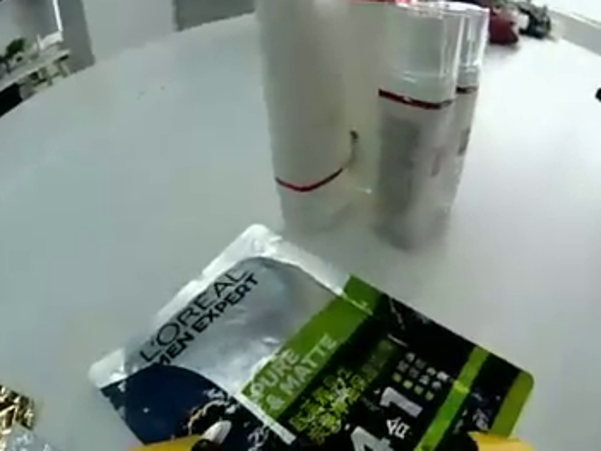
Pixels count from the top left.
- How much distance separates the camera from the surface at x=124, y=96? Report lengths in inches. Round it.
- 18 inches
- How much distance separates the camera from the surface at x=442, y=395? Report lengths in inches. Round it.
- 5 inches
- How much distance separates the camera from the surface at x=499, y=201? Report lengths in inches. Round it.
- 9 inches
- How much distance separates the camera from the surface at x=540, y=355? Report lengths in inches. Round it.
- 5 inches
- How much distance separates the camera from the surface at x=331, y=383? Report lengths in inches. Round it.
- 5 inches
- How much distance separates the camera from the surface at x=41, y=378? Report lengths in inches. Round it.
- 6 inches
